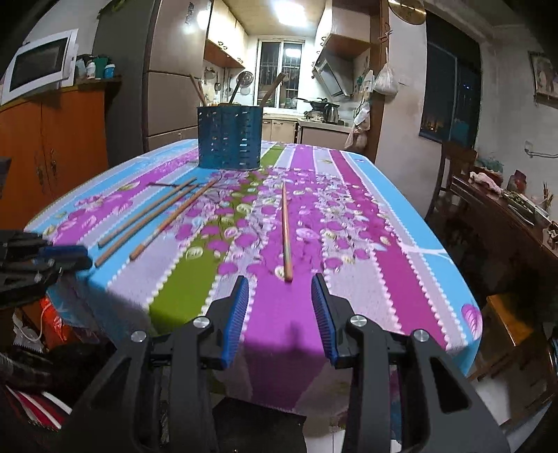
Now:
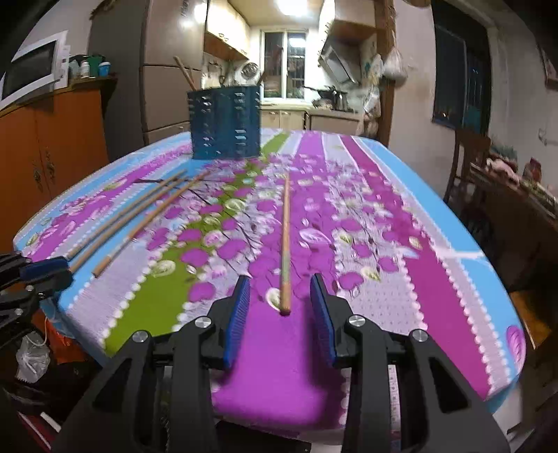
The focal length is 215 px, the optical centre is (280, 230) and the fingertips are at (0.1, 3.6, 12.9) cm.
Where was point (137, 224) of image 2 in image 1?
[163, 220]
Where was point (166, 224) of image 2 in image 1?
[188, 221]
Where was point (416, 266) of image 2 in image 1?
[384, 256]
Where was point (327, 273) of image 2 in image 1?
[317, 258]
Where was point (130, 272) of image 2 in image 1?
[165, 256]
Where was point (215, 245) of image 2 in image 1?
[233, 237]
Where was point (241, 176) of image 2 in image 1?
[245, 185]
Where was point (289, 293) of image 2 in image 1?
[291, 268]
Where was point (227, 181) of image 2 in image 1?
[234, 189]
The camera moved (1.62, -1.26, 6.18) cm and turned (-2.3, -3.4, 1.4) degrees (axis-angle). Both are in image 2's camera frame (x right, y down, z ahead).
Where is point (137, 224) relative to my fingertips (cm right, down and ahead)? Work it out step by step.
In image 1: (163, 220)
Lens distortion: too large to triangulate
Depth ≈ 19.4 cm
Right of the camera ≈ -15.4 cm
Down from the camera ≈ -0.6 cm
Offset = (right, down, depth) − fingertips = (-15.4, -0.6, 19.4) − (0.1, 3.6, 12.9) = (-15.5, -4.2, 6.5) cm
Would the fingertips close on that exact spot? no
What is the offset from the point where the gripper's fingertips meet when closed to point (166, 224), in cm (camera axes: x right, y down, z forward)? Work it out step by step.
In image 1: (188, 221)
Lens distortion: too large to triangulate
Depth ≈ 19.7 cm
Right of the camera ≈ -11.7 cm
Down from the camera ≈ -0.6 cm
Offset = (right, down, depth) − fingertips = (-11.7, -0.6, 19.7) − (0.1, 3.6, 12.9) = (-11.8, -4.2, 6.8) cm
Would the fingertips close on that exact spot? no
